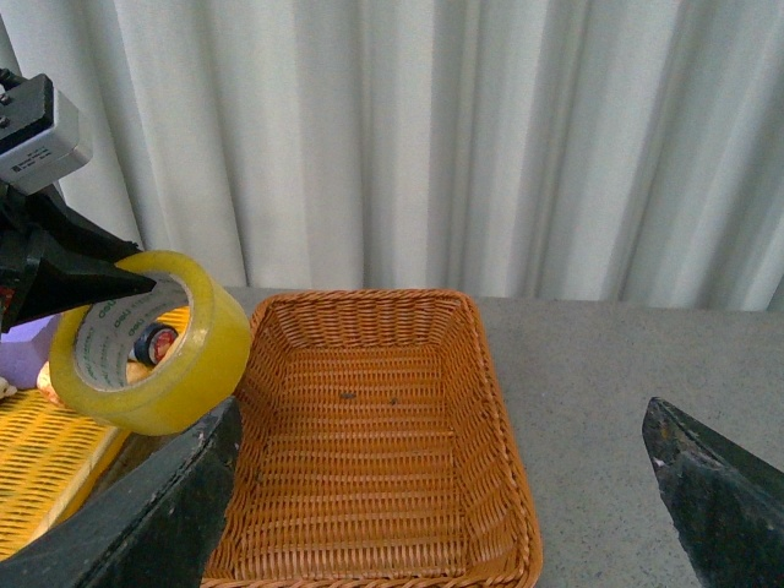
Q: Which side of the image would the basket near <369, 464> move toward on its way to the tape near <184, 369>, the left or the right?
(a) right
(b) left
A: b
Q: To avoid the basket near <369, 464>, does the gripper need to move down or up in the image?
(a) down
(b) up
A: b
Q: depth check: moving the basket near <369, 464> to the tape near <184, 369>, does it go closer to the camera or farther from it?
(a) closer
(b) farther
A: a
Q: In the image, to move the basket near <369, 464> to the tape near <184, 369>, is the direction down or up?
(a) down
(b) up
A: b
